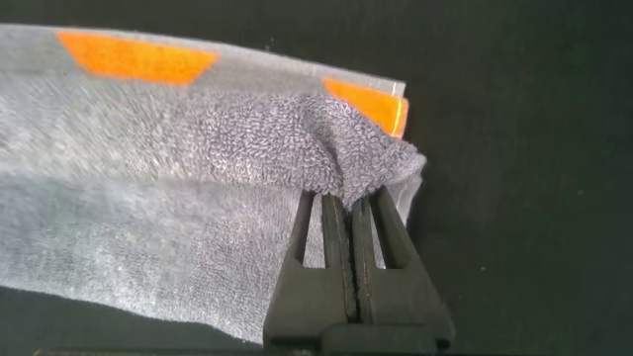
Operator: Tell me the distance from the viewpoint to the spot at (x=496, y=64).
[A] 32.3 cm
[B] 10.3 cm
[C] 57.3 cm
[D] 18.2 cm
Robot: D
Operator: How far from the camera would you say the spot at (x=526, y=115) is?
[A] 18.2 cm
[B] 4.2 cm
[C] 8.8 cm
[D] 37.8 cm
Robot: A
Operator: Range to the spot at (x=544, y=276)?
[A] 12.4 cm
[B] 18.5 cm
Robot: B
